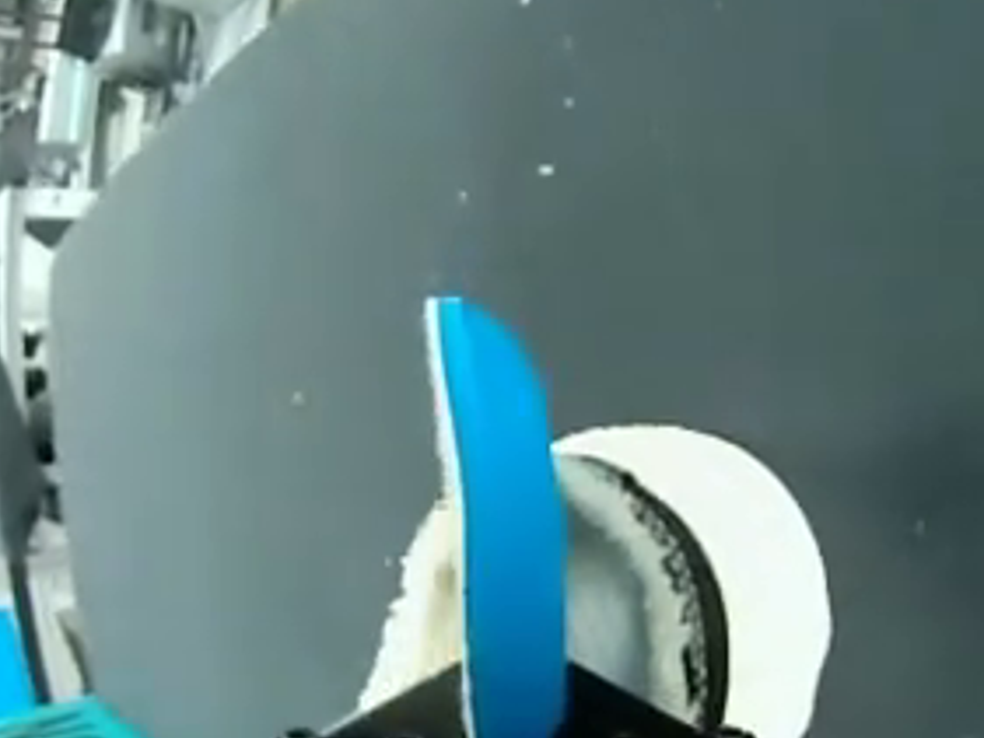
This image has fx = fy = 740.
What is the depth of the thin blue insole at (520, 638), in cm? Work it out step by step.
Actual size ≈ 1.3 cm
Endpoints: (464, 644), (565, 634)
Size in pixels = √((565 - 464)² + (644 - 634)²) = 101 px
Distance = focal length · actual size / size in pixels = 740 · 1.3 / 101 = 9.5 cm
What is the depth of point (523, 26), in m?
0.18
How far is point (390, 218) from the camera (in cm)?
22.3
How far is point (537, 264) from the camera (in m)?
0.18
